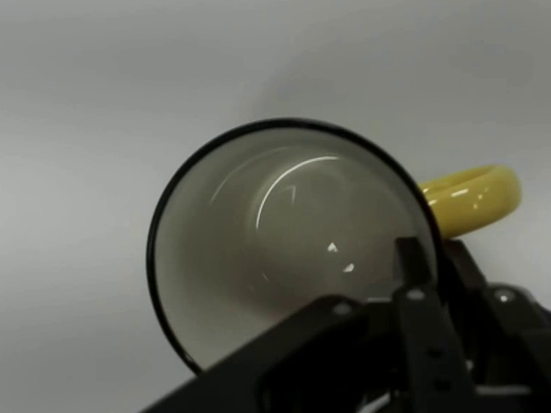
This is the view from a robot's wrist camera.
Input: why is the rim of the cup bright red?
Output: the rim isn't red, it's black or very dark.
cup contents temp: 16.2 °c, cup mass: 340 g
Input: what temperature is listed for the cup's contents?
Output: 16.2 °c
Input: What's the depth of the handle at 477,198 in this frame? Use a full sentence.
Output: The distance from the camera to the handle at 477,198 is 170 millimetres.
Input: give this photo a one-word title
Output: mug
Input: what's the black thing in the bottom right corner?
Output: it looks like part of the robot's gripper.
Input: Is the spot at pixel 479,406 set back farther from the camera than the spot at pixel 126,35? Yes or no?
Output: No.
